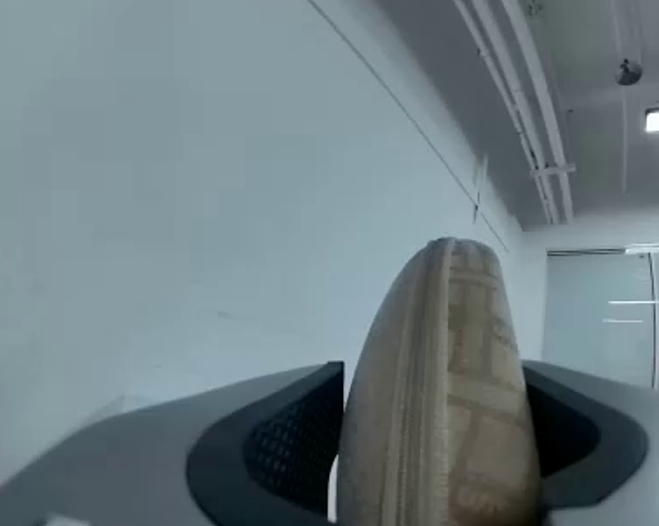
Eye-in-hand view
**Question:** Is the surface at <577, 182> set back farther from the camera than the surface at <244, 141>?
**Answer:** yes

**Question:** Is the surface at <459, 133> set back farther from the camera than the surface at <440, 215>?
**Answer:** yes

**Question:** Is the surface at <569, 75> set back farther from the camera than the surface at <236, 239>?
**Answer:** yes

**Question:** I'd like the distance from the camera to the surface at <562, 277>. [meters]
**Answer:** around 1.89 m

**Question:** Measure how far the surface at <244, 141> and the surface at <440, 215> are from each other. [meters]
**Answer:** around 1.00 m

